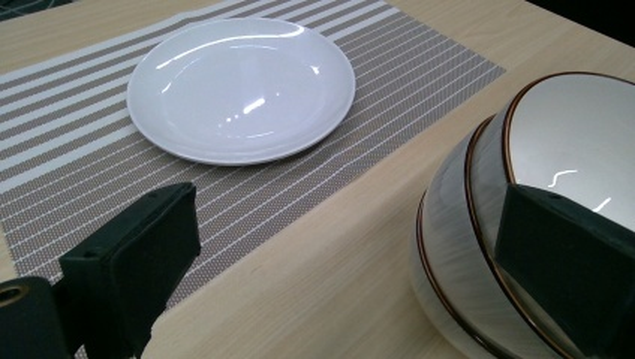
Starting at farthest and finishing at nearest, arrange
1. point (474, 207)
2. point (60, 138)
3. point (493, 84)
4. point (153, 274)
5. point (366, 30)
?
point (366, 30) > point (493, 84) > point (60, 138) > point (474, 207) > point (153, 274)

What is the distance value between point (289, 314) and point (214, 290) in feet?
0.162

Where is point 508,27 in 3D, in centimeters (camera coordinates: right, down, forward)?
(23.7, -18.9, 40.0)

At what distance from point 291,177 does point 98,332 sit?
198mm

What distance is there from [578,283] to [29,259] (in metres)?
0.282

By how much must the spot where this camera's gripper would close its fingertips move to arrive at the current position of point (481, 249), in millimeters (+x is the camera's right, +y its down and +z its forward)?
(49, 17, 3)

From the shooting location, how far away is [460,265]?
129 millimetres

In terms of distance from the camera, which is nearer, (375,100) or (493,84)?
(375,100)

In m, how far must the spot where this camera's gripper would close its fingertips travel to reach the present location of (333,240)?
0.118

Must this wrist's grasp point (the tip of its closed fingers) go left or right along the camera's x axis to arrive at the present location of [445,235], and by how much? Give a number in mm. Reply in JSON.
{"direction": "right", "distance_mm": 45}

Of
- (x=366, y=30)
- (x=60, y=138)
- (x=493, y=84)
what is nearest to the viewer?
(x=60, y=138)

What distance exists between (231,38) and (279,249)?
23.8 cm

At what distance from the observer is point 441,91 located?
1.058 ft

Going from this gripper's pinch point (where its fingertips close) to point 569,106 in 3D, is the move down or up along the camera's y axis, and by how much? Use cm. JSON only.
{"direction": "up", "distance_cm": 3.8}

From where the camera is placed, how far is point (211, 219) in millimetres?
232

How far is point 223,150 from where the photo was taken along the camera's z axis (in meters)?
0.253

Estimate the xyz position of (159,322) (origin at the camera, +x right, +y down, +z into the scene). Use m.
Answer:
(-0.094, 0.085, 0.191)

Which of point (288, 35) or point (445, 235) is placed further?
point (288, 35)

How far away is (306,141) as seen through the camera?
255 millimetres

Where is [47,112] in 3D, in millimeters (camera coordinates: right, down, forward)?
(-240, -59, 286)

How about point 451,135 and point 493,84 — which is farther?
point 493,84

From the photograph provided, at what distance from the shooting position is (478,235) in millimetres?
119

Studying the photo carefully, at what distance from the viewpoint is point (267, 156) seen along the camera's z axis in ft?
0.797

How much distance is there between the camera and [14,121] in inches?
10.95

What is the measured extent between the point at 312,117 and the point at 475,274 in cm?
19.5

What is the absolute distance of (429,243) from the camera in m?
0.150

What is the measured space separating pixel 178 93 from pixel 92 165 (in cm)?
9.4
